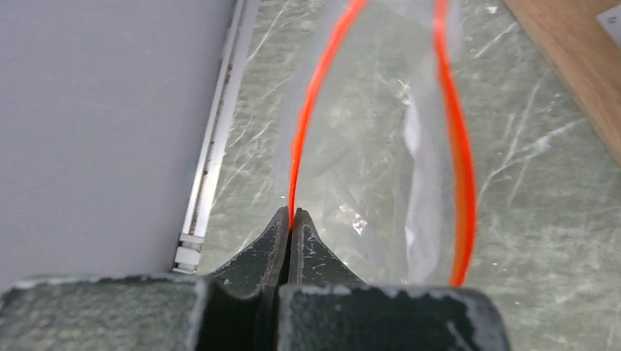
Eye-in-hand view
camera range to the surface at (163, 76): 449 mm
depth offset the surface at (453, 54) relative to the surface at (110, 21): 86 mm
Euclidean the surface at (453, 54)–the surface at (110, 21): 396 mm
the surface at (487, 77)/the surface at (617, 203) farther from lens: The surface at (487, 77)
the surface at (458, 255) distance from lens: 403 mm
